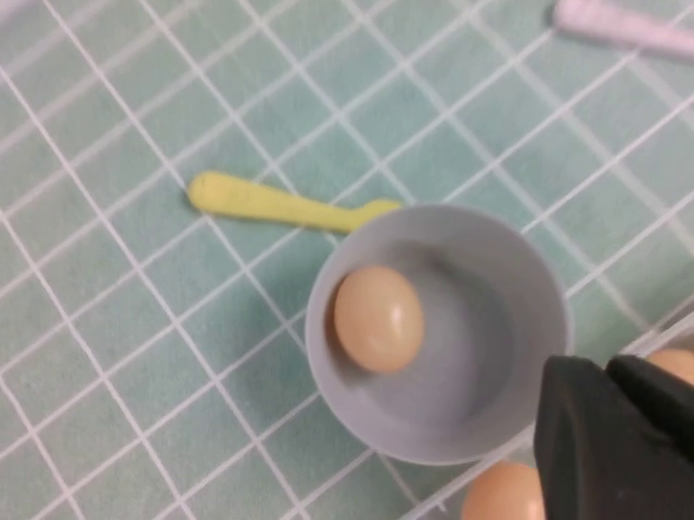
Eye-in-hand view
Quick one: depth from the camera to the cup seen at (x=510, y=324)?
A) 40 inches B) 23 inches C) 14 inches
C) 14 inches

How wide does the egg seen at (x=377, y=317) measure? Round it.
2 inches

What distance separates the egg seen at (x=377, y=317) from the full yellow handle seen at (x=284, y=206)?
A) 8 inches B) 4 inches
B) 4 inches

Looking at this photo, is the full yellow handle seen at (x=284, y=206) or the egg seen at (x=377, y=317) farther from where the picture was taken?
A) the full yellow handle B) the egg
A) the full yellow handle

